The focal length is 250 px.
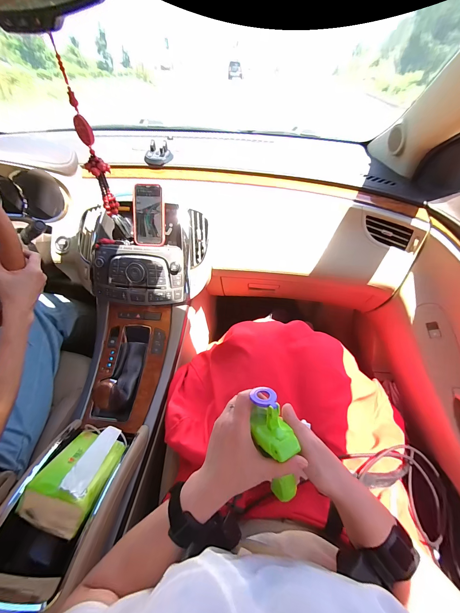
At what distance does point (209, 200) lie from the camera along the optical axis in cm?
68.4

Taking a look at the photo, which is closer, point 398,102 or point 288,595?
point 288,595

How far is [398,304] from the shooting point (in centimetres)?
63.3

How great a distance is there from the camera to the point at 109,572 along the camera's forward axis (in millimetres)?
309

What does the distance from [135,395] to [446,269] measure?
0.757 meters

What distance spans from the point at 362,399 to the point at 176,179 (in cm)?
69.6

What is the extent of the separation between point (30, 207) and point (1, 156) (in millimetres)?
133

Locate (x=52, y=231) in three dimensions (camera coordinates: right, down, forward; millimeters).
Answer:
(-499, -211, 701)

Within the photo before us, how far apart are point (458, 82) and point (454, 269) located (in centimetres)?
34.0

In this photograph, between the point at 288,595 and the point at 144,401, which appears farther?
the point at 144,401

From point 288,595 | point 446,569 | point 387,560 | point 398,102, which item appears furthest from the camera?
point 398,102

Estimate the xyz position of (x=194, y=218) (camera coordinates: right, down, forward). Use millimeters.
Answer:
(-95, -236, 668)

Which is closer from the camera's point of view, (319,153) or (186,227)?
(186,227)

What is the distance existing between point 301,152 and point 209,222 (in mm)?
448

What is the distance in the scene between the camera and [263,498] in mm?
399

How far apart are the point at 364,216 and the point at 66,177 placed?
78.9cm

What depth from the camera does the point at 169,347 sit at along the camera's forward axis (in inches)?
26.12

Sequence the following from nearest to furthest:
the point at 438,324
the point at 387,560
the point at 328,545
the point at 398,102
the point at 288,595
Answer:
the point at 288,595, the point at 387,560, the point at 328,545, the point at 438,324, the point at 398,102

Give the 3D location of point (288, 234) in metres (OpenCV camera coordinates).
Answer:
(0.162, -0.199, 0.692)

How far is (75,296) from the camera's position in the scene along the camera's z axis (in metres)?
1.190

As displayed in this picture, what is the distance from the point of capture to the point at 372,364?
0.843m

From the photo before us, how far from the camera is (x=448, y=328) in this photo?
1.808 feet

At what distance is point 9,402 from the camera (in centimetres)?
48.0
